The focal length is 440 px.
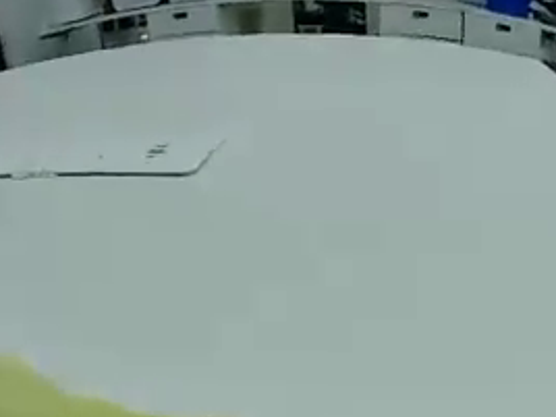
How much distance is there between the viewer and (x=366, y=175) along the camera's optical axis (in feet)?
0.923

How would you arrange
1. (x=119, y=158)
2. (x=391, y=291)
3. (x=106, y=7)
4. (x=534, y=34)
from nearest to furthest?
(x=391, y=291), (x=119, y=158), (x=534, y=34), (x=106, y=7)

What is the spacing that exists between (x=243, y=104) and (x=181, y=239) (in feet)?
0.737

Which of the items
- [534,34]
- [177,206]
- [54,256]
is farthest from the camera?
[534,34]

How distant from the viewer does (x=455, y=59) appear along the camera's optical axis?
59.5cm

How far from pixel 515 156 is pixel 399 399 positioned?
0.247 meters

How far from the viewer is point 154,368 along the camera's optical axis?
0.505ft

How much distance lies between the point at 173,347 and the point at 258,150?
18.8 centimetres

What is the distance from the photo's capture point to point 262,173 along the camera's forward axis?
11.40 inches

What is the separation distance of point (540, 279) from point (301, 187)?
0.148 meters

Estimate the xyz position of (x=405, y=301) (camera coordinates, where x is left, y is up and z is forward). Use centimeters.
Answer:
(-5.6, -3.8, 18.1)

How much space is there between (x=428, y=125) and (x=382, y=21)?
1804 millimetres

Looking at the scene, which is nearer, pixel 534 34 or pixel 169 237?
pixel 169 237

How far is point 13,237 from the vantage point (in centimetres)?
24.3

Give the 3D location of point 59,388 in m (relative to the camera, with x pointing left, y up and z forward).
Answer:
(0.083, -0.068, 0.142)

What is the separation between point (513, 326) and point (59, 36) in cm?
304.0

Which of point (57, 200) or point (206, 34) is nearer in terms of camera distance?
point (57, 200)

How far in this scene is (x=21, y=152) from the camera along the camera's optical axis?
0.374 meters

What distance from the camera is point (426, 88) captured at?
0.456m

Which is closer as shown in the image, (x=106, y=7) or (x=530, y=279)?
(x=530, y=279)

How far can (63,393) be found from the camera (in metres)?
0.141

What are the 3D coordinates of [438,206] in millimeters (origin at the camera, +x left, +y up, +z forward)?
(-95, 4, 246)

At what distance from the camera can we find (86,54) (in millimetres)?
876
